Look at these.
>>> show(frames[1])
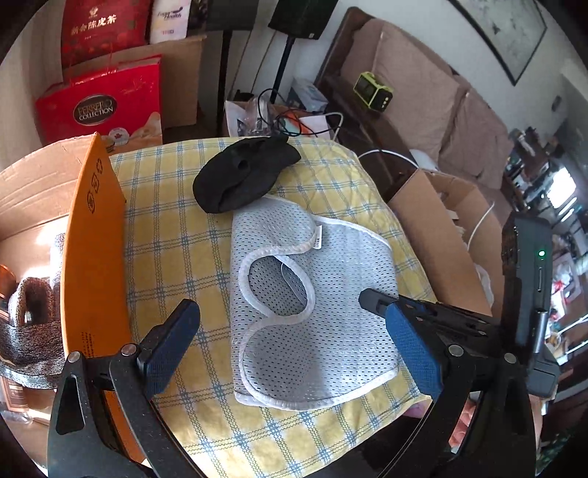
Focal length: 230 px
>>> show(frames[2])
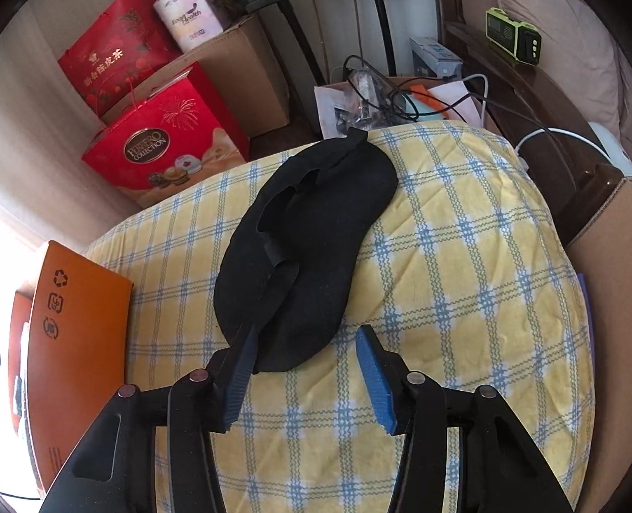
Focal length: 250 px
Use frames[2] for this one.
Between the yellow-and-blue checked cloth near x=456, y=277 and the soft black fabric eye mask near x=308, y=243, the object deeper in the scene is the soft black fabric eye mask.
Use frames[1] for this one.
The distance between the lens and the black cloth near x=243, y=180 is 225 millimeters.
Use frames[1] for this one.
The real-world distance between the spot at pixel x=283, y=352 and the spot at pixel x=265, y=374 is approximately 22 millimeters.
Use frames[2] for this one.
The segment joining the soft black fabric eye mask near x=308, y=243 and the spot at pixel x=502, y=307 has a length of 123 millimeters.
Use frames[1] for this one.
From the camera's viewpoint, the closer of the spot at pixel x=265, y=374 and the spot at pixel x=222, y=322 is the spot at pixel x=265, y=374.
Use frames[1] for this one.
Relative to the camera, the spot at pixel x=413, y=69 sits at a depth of 612 millimeters.
